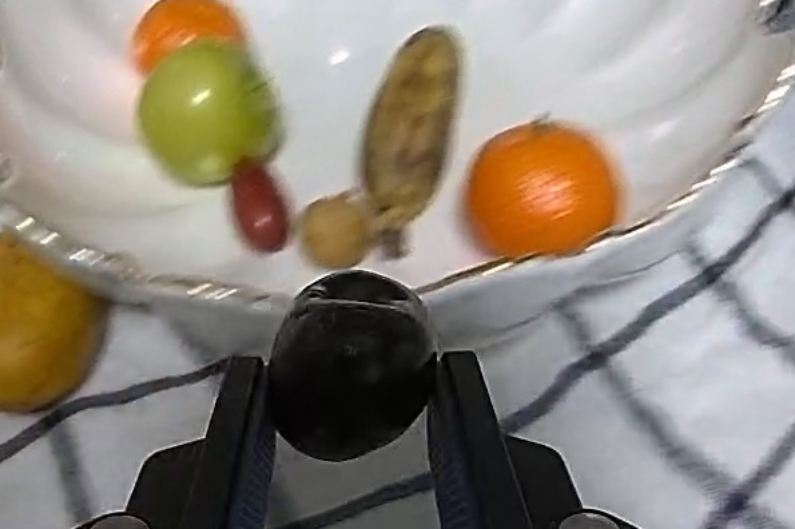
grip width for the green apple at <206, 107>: 0.045 m
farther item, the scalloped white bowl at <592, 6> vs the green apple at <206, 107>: The scalloped white bowl
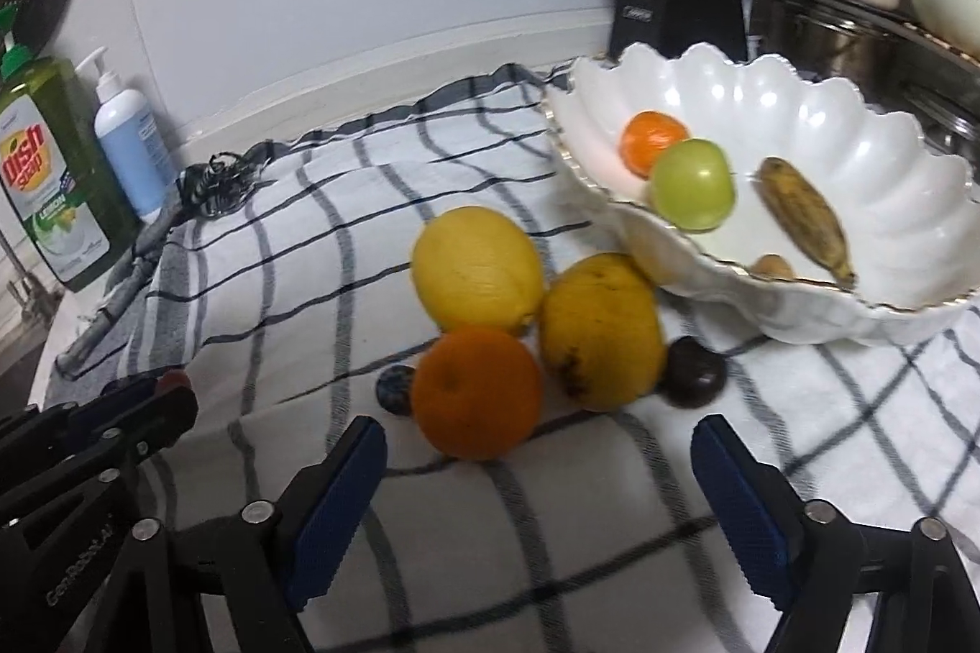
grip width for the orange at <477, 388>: 0.045 m
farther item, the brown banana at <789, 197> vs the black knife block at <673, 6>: The black knife block
